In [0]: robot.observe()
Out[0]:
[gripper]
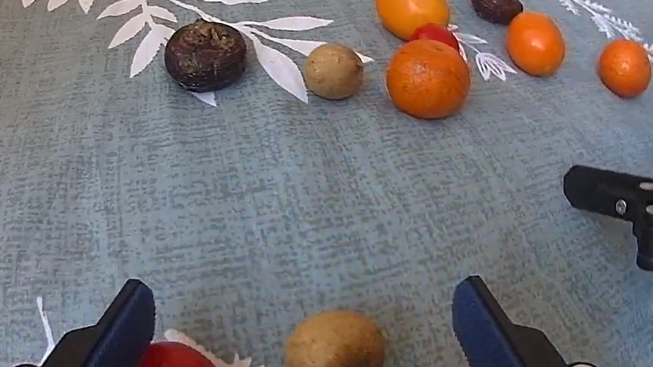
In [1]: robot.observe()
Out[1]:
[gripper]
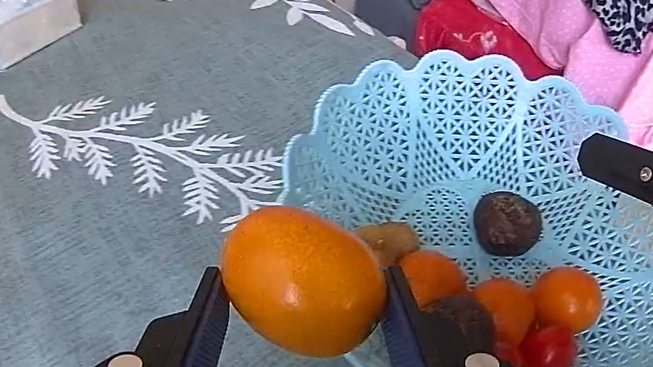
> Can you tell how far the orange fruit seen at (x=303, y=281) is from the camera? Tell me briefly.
Approximately 10.2 centimetres.
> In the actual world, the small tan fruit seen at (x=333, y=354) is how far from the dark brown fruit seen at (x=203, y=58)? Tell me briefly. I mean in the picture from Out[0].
Estimated: 14.4 centimetres.
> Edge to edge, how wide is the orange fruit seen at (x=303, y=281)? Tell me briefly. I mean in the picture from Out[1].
roughly 4.3 centimetres
